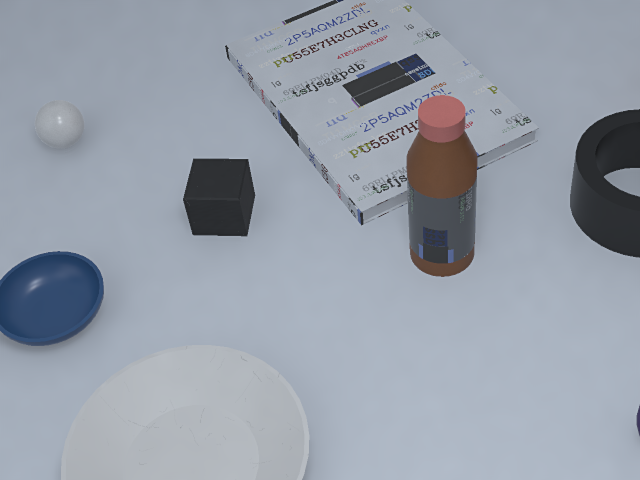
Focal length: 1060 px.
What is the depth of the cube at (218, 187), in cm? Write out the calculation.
Physical span ≈ 5.7 cm
Edge pixels: (218, 159), (218, 235)
Span in pixels = 235 - 159 = 76 px
Depth = focal length * physical span / span in pixels = 1060 * 5.7 / 76 = 79.5 cm
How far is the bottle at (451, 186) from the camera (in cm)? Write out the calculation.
Physical span ≈ 4.6 cm
Edge pixels: (407, 186), (476, 186)
Span in pixels = 476 - 407 = 69 px
Depth = focal length * physical span / span in pixels = 1060 * 4.6 / 69 = 70.7 cm
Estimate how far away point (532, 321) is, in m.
0.73
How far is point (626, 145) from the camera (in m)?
0.80
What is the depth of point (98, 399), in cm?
69.2
